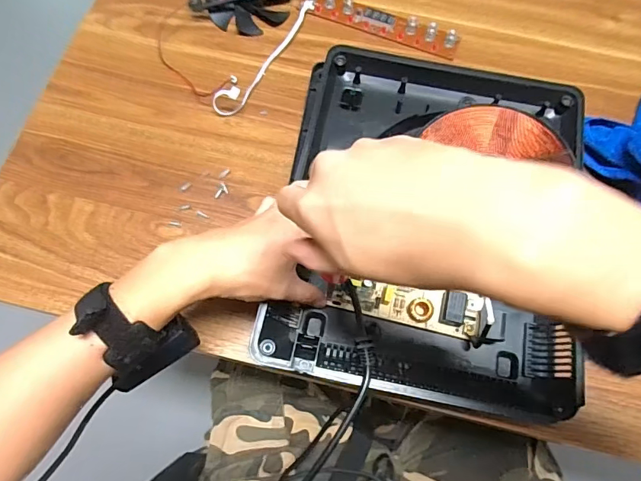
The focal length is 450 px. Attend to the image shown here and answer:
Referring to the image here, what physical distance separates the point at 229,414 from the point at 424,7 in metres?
0.584

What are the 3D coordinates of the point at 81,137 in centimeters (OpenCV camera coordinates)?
(-26.4, -11.4, 50.2)

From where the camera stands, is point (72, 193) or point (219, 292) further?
point (72, 193)

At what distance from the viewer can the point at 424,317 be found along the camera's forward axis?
403 millimetres

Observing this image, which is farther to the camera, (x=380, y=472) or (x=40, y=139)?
(x=380, y=472)

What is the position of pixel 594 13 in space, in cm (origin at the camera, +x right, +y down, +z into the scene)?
(36.2, -29.9, 59.2)

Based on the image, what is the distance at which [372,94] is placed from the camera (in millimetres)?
496

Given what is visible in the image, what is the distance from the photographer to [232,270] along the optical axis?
33.5 centimetres

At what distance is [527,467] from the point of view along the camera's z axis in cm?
55.7

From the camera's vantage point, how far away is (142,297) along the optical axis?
1.033 feet

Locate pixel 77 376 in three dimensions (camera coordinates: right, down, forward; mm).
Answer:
(-159, 90, 292)

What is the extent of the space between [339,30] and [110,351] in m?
0.460

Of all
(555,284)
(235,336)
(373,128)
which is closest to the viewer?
(555,284)

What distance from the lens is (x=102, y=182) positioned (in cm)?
48.2

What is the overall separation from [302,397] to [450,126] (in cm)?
38.2

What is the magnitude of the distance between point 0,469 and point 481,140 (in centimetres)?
45.7

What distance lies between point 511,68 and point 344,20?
0.712 ft

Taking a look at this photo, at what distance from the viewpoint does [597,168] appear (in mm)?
483

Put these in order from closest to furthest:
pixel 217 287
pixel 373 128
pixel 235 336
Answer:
pixel 217 287, pixel 235 336, pixel 373 128

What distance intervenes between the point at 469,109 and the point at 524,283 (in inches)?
13.28

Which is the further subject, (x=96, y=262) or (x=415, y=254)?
(x=96, y=262)

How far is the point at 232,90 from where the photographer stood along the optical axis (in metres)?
0.489

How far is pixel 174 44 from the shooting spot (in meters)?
0.553
